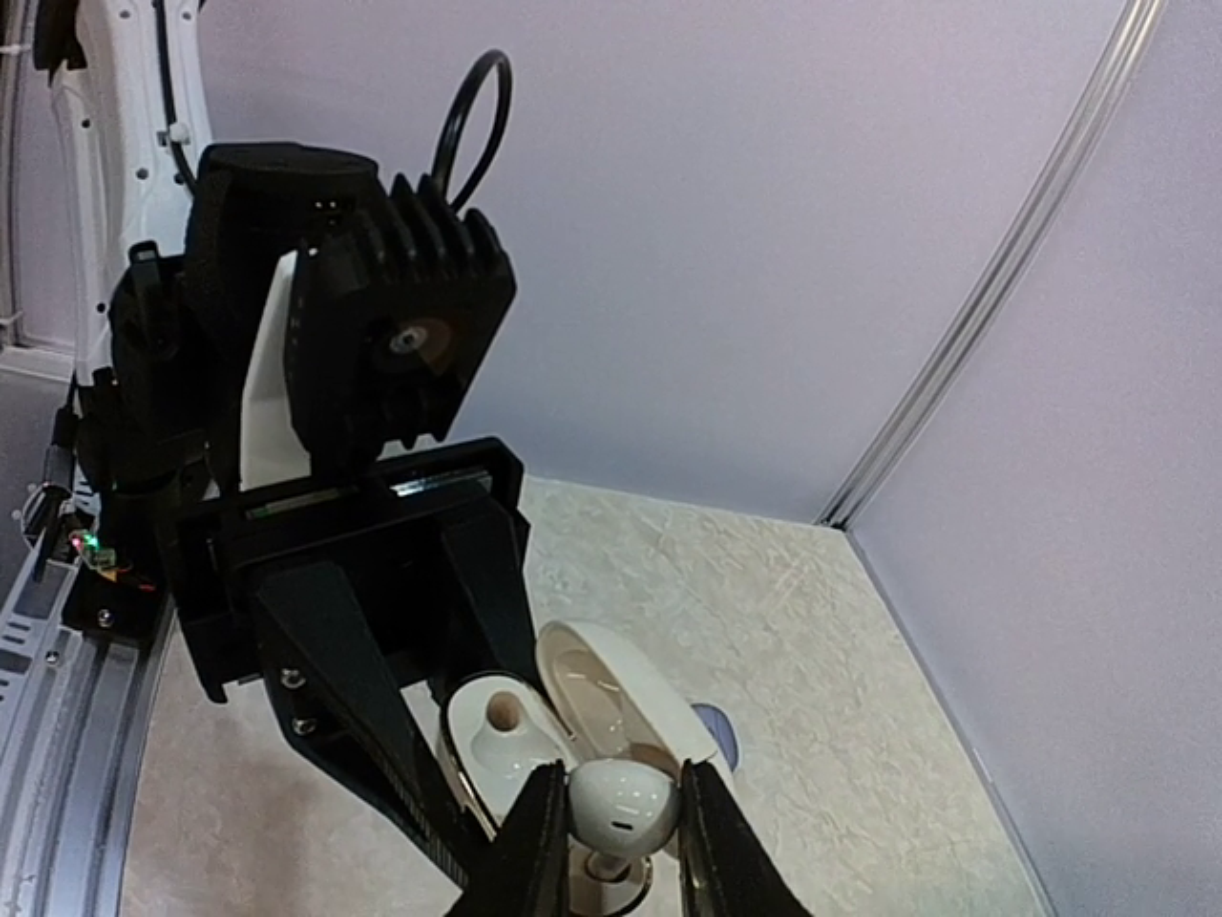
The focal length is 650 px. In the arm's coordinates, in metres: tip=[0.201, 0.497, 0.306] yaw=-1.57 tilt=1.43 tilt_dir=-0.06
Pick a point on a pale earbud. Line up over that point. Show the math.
Pale earbud: at (621, 801)
Spot straight below the gripper: (620, 791)
Gap right in the image ≈ -0.003 m
Gap up in the image ≈ -0.007 m
Image right, in the arm's axes = (cos(yaw), sin(yaw)) = (cos(-1.57), sin(-1.57)) = (0.001, -1.000)
Image up, in the arm's axes = (-sin(yaw), cos(yaw)) = (1.000, 0.001)
Move = gap right × image right + gap up × image up = -0.003 × (0.001, -1.000) + (-0.007) × (1.000, 0.001) = (-0.007, 0.003) m
New position = tip + move = (0.201, 0.497) + (-0.007, 0.003) = (0.194, 0.500) m
Distance to move = √((-0.007)² + 0.003²) = 0.008 m
Lined up to begin with (within 0.02 m)? 0.008 < 0.02, so yes
